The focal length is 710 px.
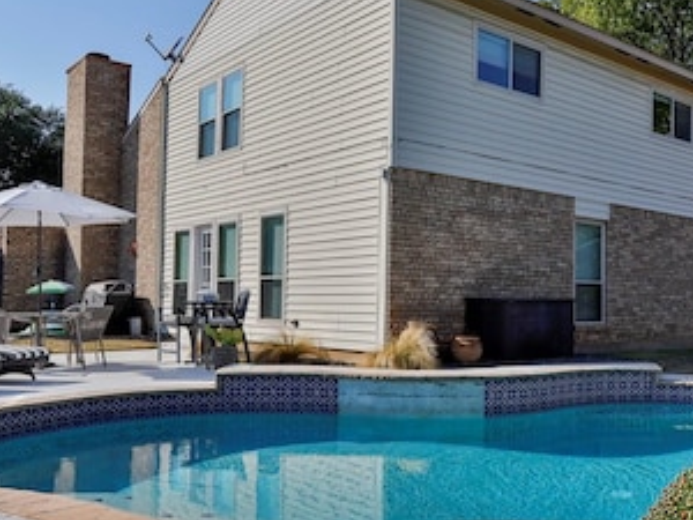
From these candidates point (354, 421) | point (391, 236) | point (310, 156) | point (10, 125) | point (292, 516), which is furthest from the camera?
point (10, 125)

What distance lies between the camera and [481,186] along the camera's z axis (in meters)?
10.8

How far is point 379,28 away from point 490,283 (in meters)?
4.05

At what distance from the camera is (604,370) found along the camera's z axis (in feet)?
28.3

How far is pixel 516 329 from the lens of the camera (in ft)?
33.9

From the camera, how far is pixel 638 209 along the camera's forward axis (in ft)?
41.8

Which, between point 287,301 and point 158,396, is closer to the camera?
point 158,396

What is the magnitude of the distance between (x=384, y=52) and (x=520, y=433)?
18.8 feet

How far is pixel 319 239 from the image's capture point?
1140cm

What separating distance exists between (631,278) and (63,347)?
10.3 metres

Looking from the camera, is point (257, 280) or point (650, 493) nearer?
point (650, 493)

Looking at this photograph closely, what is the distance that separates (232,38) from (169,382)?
7719 millimetres

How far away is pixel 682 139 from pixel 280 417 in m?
10.1

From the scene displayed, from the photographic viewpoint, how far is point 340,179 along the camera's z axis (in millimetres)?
11021

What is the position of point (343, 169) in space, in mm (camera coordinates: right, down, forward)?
(11, -1345, 10993)

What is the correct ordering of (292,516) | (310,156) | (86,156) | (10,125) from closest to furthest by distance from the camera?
(292,516), (310,156), (86,156), (10,125)

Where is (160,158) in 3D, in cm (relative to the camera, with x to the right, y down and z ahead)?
(-371, -211, 1619)

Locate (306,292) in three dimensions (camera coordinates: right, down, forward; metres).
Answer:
(-0.56, 0.52, 11.66)

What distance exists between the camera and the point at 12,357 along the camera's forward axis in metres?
8.98

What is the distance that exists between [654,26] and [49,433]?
22.1m

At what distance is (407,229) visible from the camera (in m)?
10.1

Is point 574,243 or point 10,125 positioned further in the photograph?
point 10,125

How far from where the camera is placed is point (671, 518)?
188 cm
